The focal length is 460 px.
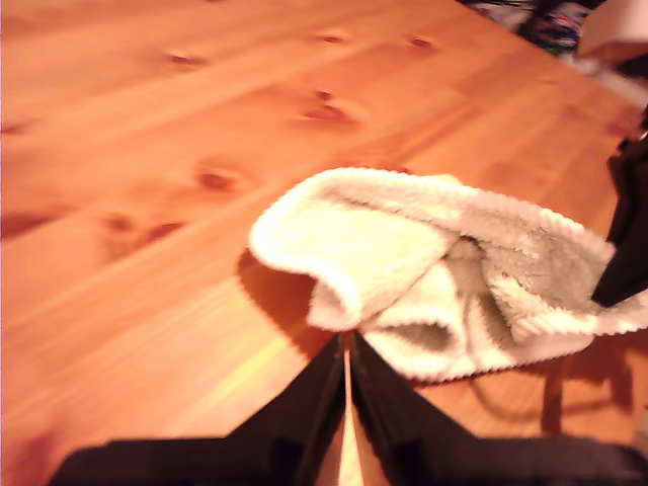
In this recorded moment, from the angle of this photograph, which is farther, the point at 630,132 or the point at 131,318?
the point at 630,132

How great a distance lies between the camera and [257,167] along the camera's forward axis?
33.8 cm

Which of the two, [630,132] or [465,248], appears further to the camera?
[630,132]

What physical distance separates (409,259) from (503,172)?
0.190m

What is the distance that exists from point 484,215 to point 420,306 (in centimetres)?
7.0

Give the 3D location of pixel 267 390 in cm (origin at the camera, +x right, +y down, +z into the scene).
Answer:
(-3.5, 7.1, 23.5)

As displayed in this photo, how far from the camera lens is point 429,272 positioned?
11.42 inches

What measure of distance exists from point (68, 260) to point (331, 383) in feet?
0.711

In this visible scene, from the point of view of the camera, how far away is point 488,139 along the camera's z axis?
16.99 inches

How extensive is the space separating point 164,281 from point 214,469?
0.223 meters

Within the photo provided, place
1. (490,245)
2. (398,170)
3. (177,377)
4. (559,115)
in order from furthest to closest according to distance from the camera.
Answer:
(559,115) > (398,170) > (490,245) > (177,377)

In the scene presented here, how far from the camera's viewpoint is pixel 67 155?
305mm

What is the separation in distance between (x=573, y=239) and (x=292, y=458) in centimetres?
24.4

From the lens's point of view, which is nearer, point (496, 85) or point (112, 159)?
point (112, 159)

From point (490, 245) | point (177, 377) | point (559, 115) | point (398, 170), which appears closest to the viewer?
point (177, 377)

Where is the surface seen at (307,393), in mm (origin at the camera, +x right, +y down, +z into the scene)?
(-6, 29, 95)

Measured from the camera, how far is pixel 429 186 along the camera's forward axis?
0.269m

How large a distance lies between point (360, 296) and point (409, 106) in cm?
26.9

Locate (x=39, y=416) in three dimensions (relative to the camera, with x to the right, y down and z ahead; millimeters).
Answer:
(-131, 73, 204)

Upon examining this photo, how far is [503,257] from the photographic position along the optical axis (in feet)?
0.948

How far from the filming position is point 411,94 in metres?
0.452

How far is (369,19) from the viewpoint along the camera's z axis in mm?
536

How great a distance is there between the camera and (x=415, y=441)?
0.061 m
